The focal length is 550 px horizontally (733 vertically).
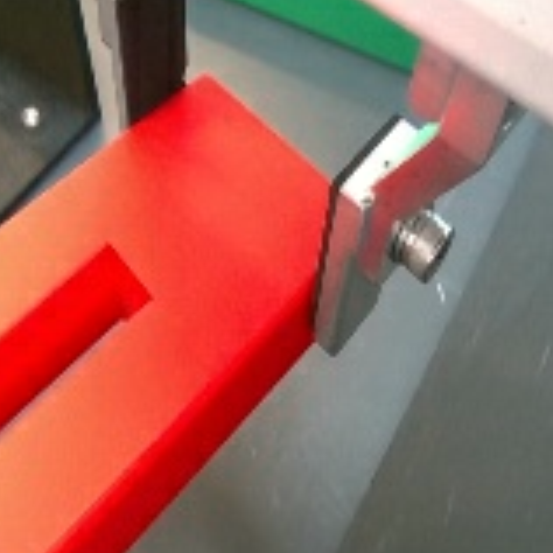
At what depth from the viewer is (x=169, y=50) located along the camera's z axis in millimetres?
160

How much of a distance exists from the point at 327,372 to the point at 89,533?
148 millimetres

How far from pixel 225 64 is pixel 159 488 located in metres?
0.261

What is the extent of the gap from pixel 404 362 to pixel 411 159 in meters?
0.143

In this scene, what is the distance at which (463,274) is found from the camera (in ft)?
0.881

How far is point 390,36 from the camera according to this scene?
0.335m

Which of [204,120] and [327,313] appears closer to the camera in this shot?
[327,313]

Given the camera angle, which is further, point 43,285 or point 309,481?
point 309,481

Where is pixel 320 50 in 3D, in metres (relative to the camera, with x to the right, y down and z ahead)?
(0.026, -0.105, 0.351)

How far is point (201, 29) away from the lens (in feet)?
1.179

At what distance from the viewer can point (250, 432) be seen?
224 mm

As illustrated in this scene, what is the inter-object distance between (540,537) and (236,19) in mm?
296

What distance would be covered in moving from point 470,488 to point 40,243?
0.139 m

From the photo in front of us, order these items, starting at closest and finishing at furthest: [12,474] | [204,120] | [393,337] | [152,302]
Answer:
[12,474]
[152,302]
[204,120]
[393,337]

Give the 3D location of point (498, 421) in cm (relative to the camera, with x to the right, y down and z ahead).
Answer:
(7.3, 3.6, 18.6)

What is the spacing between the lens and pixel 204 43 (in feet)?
1.154

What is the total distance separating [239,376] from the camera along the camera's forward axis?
0.125 metres

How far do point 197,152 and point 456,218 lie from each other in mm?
173

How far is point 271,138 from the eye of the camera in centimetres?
15.9

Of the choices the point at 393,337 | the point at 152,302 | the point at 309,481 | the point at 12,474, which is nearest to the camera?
the point at 12,474

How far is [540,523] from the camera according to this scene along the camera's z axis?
0.496 ft

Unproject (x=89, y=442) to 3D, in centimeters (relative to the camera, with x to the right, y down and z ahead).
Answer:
(-3.9, 2.6, 11.0)

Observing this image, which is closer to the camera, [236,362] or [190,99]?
[236,362]
